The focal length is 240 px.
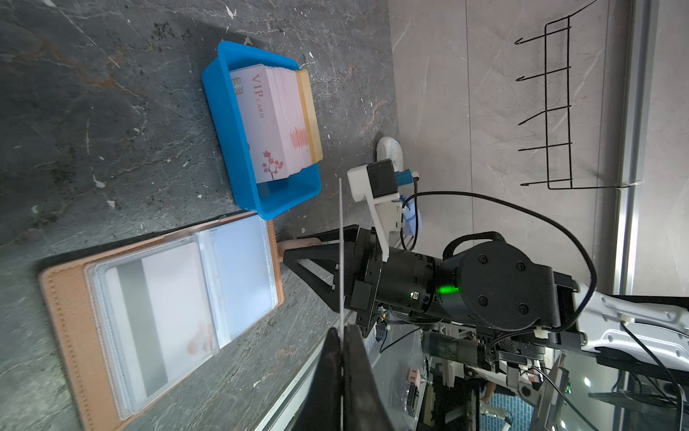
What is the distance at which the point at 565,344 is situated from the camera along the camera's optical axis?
235 mm

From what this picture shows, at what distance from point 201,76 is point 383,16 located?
0.539m

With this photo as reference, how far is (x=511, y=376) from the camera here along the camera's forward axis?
73.5 centimetres

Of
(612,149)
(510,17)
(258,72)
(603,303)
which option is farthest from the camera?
(510,17)

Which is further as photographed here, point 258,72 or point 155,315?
point 258,72

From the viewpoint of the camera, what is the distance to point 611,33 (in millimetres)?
471

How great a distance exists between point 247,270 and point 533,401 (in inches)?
37.66

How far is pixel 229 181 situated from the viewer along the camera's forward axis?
8.55 inches

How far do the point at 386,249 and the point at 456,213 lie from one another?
22.14 inches

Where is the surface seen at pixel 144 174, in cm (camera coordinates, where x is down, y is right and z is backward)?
(-2.0, -13.7, -16.5)

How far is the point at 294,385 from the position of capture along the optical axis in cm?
28.9

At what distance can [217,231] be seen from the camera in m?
0.202

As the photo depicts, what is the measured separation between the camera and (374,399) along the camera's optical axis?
6.3 cm

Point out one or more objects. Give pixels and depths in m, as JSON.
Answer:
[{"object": "tray", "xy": [223, 122], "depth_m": 0.193}]

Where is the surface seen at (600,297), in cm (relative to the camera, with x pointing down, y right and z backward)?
(8.8, 26.4, -24.6)

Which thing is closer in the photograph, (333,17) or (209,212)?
(209,212)

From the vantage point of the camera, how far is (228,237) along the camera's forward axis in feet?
0.692

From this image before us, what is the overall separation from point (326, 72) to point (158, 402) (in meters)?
0.386
